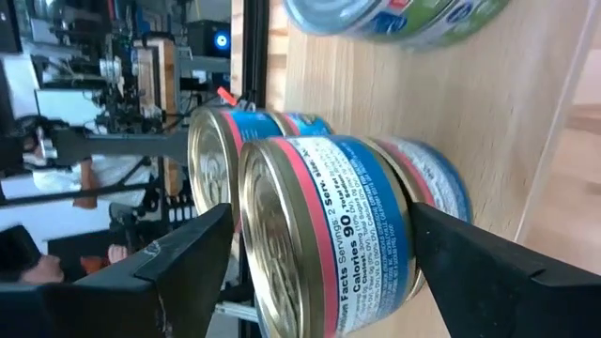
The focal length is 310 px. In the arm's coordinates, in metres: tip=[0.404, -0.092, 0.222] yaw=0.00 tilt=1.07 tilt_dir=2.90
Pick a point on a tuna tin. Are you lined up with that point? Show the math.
Tuna tin: at (326, 225)
Spot straight below the gripper: (583, 170)
Offset right in the image: about 0.008 m (measured parallel to the ground, though from here the point appears left of the landing spot)
Offset up in the image: about 0.002 m
Image right, in the arm's axes = (cos(yaw), sin(yaw)) = (cos(0.00), sin(0.00)) = (1.000, 0.000)
Image up, in the arm's axes = (-sin(yaw), cos(yaw)) = (0.000, 1.000)
Move = offset right * image right + offset up * image up = 0.008 * (1.000, 0.000) + 0.002 * (0.000, 1.000) = (0.008, 0.002) m
New position = tip + move = (0.404, -0.092) + (0.008, 0.002) = (0.412, -0.090) m
Length of the move = sqrt(0.008^2 + 0.002^2) = 0.008 m
Lined up (within 0.02 m)? 0.008 < 0.02, so yes
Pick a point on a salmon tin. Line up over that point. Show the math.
Salmon tin: at (380, 20)
Spot straight below the gripper: (583, 170)
Offset right in the image: about 0.000 m
Offset up in the image: about 0.071 m
Image right, in the arm's axes = (cos(yaw), sin(yaw)) = (cos(0.00), sin(0.00)) = (1.000, 0.000)
Image up, in the arm's axes = (-sin(yaw), cos(yaw)) = (0.000, 1.000)
Move = offset right * image right + offset up * image up = 0.000 * (1.000, 0.000) + 0.071 * (0.000, 1.000) = (0.000, 0.071) m
New position = tip + move = (0.404, -0.092) + (0.000, 0.071) = (0.404, -0.021) m
Length of the move = sqrt(0.000^2 + 0.071^2) = 0.071 m
Lined up to begin with (within 0.02 m)? 0.071 >= 0.02, so no
